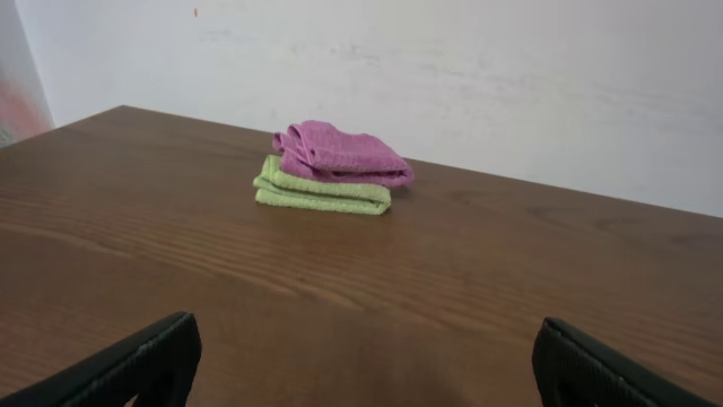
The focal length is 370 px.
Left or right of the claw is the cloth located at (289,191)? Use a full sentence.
The side of the gripper that the cloth located at (289,191) is on is the left.
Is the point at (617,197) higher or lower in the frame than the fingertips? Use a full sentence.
The point at (617,197) is higher in the frame.
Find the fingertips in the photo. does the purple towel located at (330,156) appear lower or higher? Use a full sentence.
In the photo, the purple towel located at (330,156) appears higher than the fingertips.
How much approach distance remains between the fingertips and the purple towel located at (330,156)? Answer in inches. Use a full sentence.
The purple towel lies ahead of the gripper tips, along the gripper axis, by 13.0 inches.
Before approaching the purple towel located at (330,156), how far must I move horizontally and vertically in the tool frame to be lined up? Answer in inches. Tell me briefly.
Move 1.5 inches to the left and 2.5 inches down.
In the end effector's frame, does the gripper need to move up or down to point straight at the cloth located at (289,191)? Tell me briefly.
Move down.
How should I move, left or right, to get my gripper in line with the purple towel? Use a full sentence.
In this image, the purple towel sits on the gripper's left.
